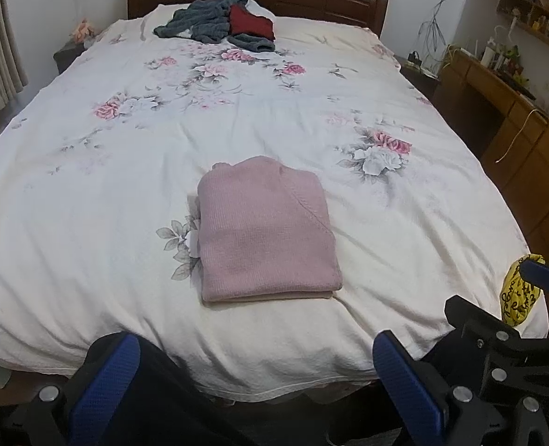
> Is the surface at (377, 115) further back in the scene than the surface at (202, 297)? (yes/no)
yes
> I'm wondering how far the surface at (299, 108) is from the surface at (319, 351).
72.9 cm
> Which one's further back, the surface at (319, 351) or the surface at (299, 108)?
the surface at (299, 108)
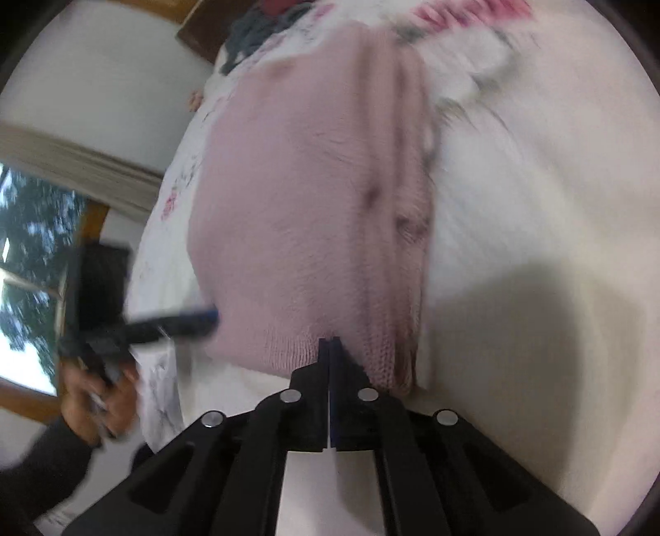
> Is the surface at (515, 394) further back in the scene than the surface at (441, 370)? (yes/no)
no
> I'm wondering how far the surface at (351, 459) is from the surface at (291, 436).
5.6 cm
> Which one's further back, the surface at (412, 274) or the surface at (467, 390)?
the surface at (412, 274)
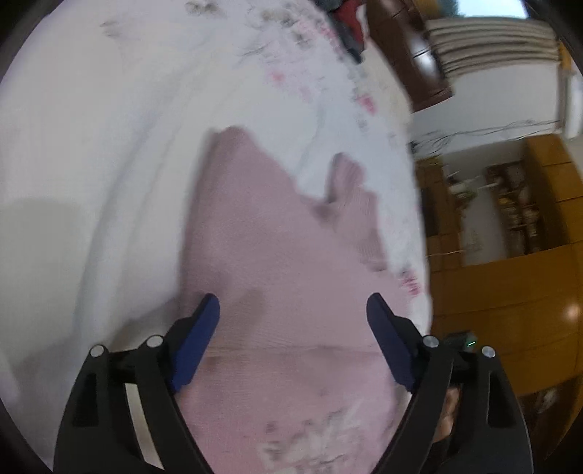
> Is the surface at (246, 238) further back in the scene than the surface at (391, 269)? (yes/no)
no
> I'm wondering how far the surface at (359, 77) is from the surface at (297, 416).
88.5 cm
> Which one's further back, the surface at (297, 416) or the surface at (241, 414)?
the surface at (297, 416)
